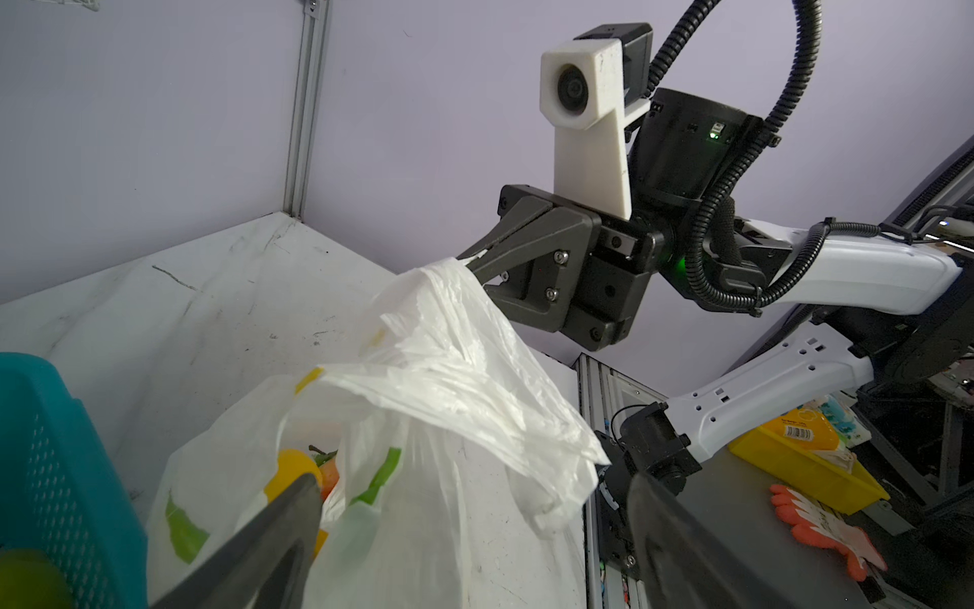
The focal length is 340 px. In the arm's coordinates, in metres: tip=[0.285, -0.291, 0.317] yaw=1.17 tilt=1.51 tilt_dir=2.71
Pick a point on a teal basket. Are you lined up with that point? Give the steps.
Teal basket: pixel (93, 552)
Spot straight below the gripper: below the picture
Offset right in the picture ≈ -0.160 m
Offset up in the picture ≈ 0.052 m
Picture right, in the arm's axes = (cos(yaw), sin(yaw)) = (cos(1.17), sin(1.17)) = (0.390, 0.921)
Picture up, in the arm's axes = (-sin(yaw), cos(yaw)) = (-0.921, 0.390)
Move = offset right × picture right + offset up × picture up = -0.160 × (0.390, 0.921) + 0.052 × (-0.921, 0.390) = (-0.110, -0.127) m
New position = tip + move = (0.285, -0.291) + (-0.110, -0.127) = (0.175, -0.418) m
Distance to move = √((-0.110)² + (-0.127)²) = 0.168 m
Lined up (within 0.02 m)? 0.168 ≥ 0.02, so no
